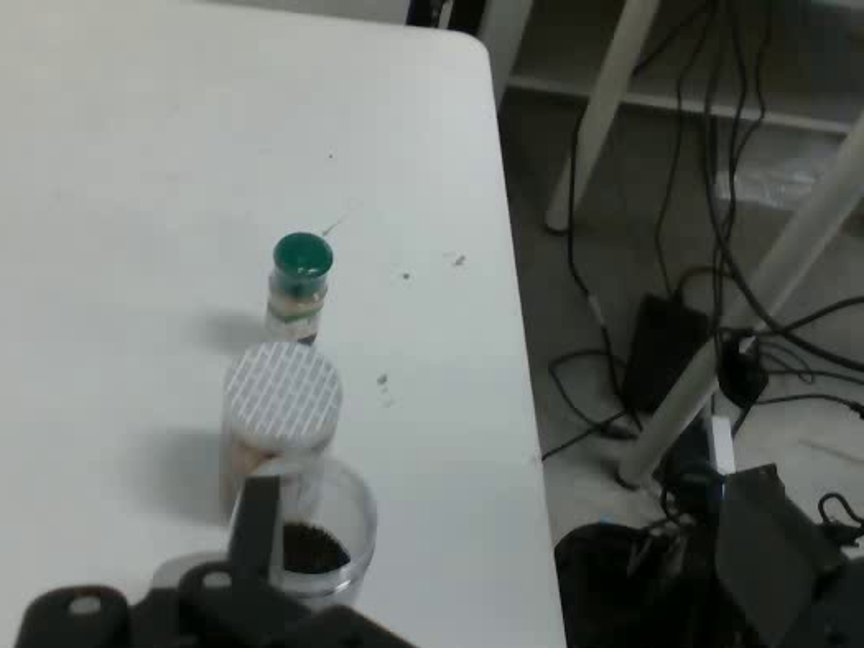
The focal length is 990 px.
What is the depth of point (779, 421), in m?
1.42
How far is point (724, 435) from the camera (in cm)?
131.8
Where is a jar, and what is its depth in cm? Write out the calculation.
Position in the image: (301, 255)
Edges: (270, 282), (326, 292)
Span in the image = √((326 − 270)² + (292 − 282)²) = 57 px
True span ≈ 3.6 cm
Depth = focal length × true span / span in the image = 990 × 3.6 / 57 = 62.5 cm
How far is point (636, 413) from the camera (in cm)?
135.8
